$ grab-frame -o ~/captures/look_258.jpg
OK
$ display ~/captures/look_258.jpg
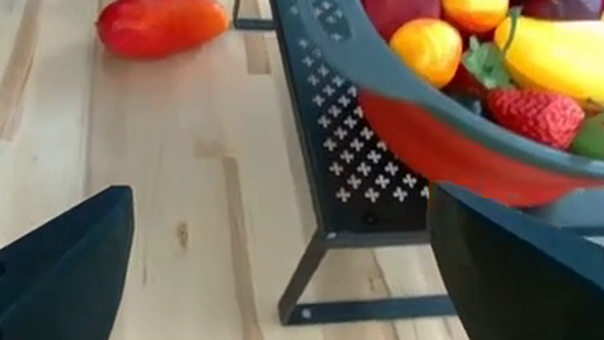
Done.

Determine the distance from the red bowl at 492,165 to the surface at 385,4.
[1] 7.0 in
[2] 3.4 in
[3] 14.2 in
[2] 3.4 in

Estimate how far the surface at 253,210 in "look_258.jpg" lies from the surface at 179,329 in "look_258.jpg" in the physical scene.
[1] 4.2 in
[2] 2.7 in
[1] 4.2 in

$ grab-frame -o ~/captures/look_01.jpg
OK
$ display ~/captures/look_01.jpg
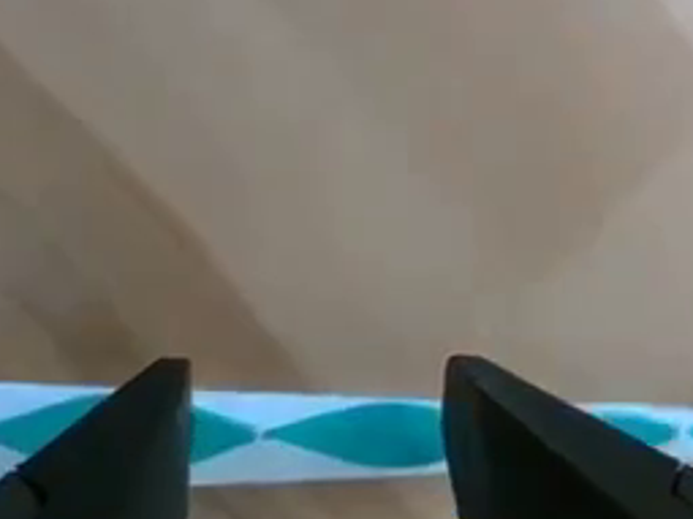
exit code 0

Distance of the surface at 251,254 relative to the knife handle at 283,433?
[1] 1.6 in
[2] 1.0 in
[2] 1.0 in

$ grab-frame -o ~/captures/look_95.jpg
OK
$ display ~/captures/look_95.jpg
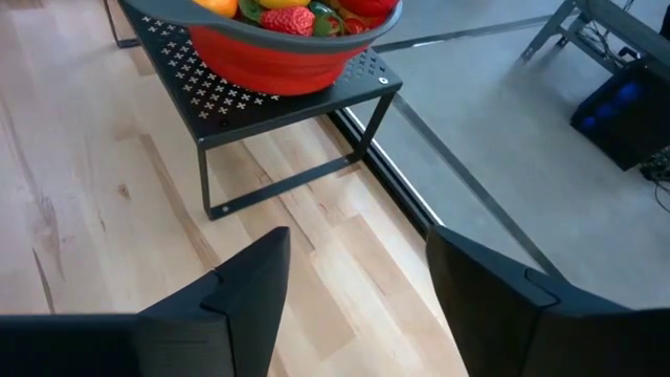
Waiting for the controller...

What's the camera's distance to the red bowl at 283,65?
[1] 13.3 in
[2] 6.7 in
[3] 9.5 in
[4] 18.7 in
[3] 9.5 in

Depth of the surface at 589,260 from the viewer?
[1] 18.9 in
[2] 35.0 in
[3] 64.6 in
[3] 64.6 in

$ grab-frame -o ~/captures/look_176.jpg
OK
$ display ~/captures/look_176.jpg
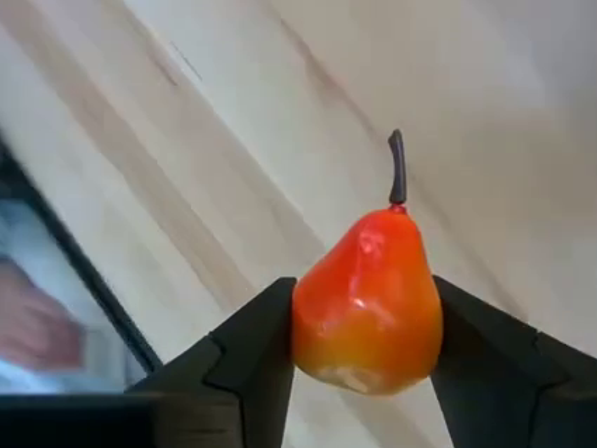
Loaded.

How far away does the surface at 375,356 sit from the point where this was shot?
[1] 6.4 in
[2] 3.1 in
[2] 3.1 in

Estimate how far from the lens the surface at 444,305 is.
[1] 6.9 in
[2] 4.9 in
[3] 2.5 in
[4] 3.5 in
[4] 3.5 in

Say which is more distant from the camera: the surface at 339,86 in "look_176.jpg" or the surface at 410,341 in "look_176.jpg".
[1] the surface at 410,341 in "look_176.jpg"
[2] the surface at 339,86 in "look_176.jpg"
[2] the surface at 339,86 in "look_176.jpg"

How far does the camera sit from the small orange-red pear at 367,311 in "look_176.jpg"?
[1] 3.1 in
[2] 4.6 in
[1] 3.1 in

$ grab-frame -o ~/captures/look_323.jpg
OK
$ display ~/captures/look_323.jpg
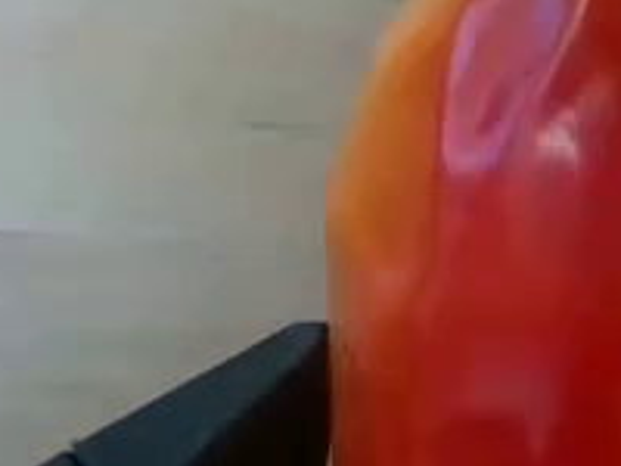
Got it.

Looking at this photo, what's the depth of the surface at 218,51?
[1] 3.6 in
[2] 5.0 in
[2] 5.0 in

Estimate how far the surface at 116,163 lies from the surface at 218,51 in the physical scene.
0.7 in

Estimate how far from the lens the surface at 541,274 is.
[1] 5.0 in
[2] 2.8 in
[2] 2.8 in

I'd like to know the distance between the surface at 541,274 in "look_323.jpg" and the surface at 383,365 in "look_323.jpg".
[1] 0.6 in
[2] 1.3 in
[1] 0.6 in

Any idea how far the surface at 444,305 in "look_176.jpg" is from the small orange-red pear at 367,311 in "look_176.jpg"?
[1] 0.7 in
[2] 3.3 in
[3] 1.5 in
[1] 0.7 in

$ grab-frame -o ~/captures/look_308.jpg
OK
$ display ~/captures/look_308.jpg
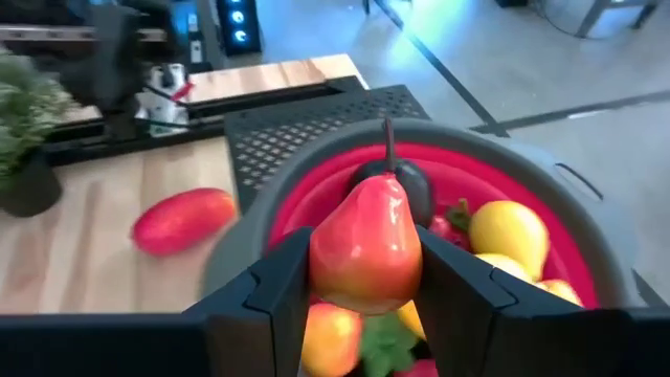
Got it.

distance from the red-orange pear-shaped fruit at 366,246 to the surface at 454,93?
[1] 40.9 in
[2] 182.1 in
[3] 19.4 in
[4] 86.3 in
[4] 86.3 in

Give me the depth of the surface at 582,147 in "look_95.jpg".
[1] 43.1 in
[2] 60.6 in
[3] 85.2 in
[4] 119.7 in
[3] 85.2 in

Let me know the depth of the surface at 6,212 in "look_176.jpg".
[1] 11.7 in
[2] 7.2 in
[1] 11.7 in

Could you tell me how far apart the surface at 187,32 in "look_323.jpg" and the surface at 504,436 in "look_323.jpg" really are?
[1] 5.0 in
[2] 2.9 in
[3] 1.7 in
[2] 2.9 in

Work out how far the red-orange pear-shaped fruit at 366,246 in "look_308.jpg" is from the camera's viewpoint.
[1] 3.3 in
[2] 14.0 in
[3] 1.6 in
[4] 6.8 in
[1] 3.3 in

